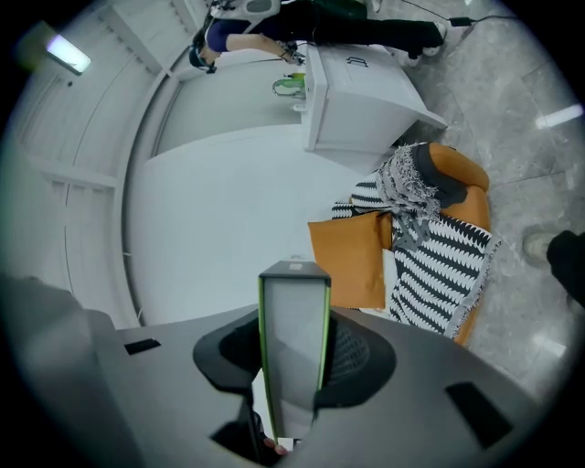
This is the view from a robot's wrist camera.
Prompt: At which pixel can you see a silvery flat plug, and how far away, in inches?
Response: I can't see the silvery flat plug here.

Prompt: distance between the point at (354,168) and the orange cushion @ (353,261)? Tell me briefly.
Response: Looks like 27.1 in.

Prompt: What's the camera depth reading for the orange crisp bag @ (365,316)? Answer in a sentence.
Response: I can't see the orange crisp bag here.

